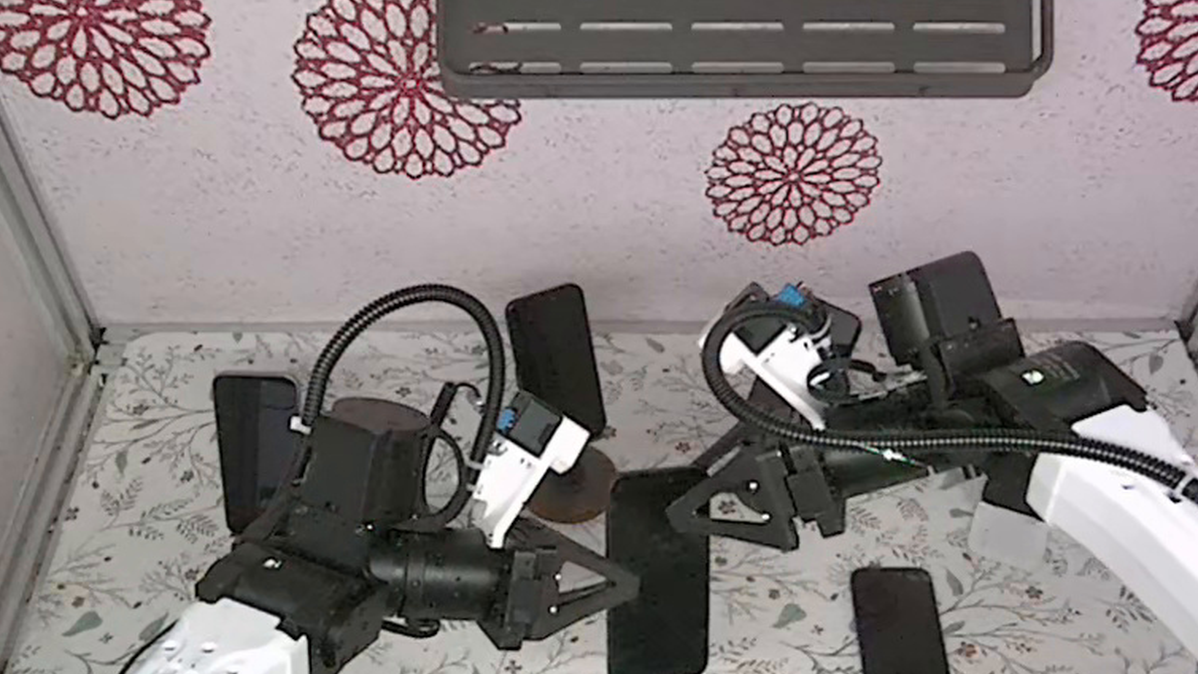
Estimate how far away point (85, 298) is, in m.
1.246
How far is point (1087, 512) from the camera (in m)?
0.574
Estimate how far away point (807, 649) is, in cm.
100.4
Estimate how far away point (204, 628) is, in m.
0.572
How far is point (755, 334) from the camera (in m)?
0.693
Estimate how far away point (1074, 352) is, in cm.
62.0
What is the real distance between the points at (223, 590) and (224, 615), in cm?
1.9
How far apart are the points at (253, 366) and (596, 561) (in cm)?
60.4
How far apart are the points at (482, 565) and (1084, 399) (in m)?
0.346
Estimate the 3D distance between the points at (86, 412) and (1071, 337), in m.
1.020
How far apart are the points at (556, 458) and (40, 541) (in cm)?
63.1
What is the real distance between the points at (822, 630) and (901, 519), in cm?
14.8
